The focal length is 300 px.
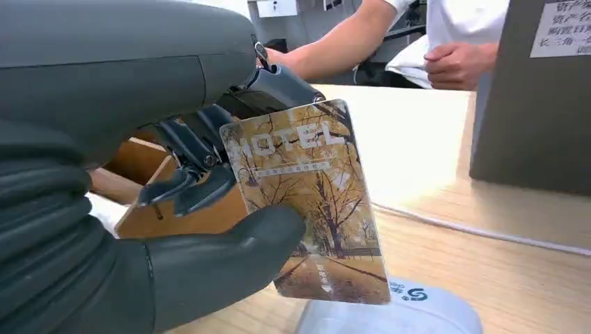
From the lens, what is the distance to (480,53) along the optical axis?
0.495m

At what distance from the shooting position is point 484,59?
49.5cm

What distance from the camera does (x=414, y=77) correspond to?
779 mm

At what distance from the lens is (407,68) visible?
797mm

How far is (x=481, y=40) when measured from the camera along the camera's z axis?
1.994 ft

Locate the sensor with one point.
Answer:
(398, 314)
